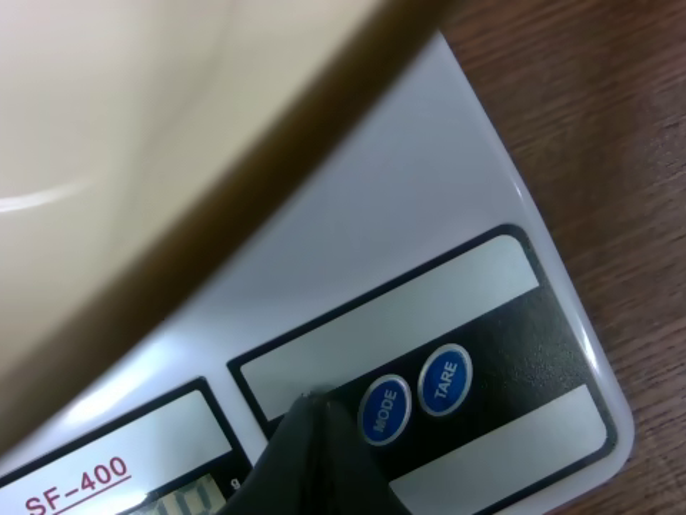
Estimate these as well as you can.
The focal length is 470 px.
Measuring sideways from the bowl at (10, 129), which edge of the frame, left or right, could a ruler reach in the shortest distance?
a: left
b: right
a
To hide the part of the bowl at (10, 129), which half of the photo should you cover, the left or right?
a: right
b: left
b
